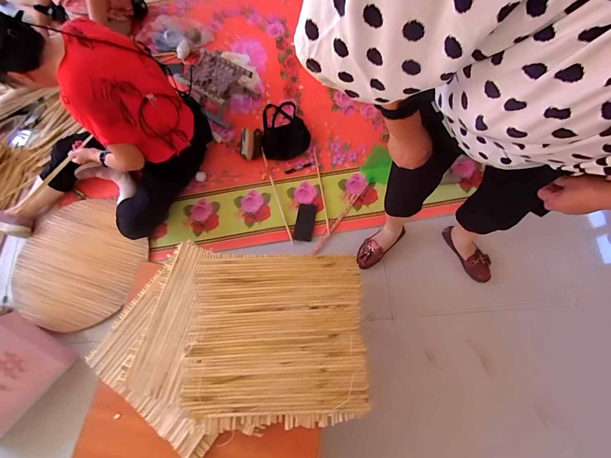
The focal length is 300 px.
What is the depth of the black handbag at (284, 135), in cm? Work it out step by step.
Opposite edges: (285, 101), (285, 160)
Real size across the line of sight ~ 28.6 cm
Apparent size = 160 - 101 = 59 px
Depth = focal length * real size / apparent size = 300 * 28.6 / 59 = 145.4 cm
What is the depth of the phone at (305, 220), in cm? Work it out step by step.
Opposite edges: (308, 203), (302, 241)
Real size across the line of sight ~ 16.8 cm
Apparent size = sqrt((308 - 302)**2 + (241 - 203)**2) = 38 px
Depth = focal length * real size / apparent size = 300 * 16.8 / 38 = 132.6 cm
